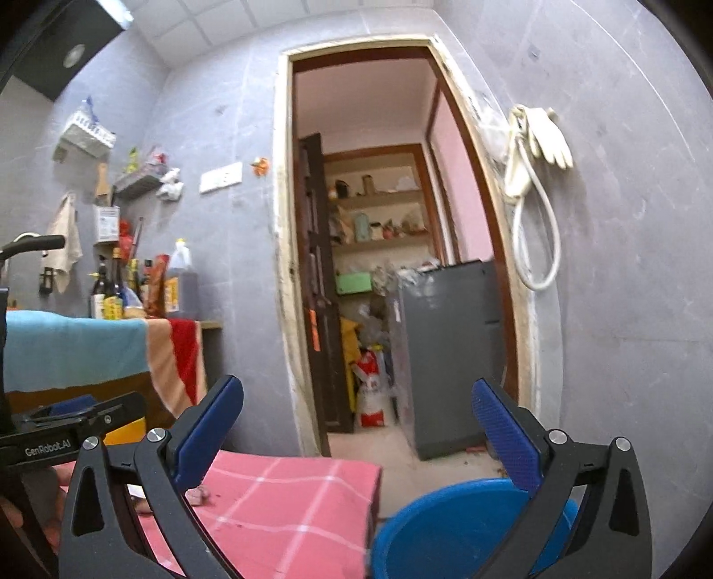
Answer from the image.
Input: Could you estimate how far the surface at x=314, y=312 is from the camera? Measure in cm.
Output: 160.7 cm.
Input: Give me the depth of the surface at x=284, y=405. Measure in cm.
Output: 76.4 cm.
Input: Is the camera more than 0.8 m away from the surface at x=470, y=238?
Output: Yes.
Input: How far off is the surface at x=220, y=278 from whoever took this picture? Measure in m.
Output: 0.805 m.
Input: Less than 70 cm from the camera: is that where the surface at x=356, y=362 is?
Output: No.
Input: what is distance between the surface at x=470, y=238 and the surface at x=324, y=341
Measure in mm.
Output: 1077 mm.
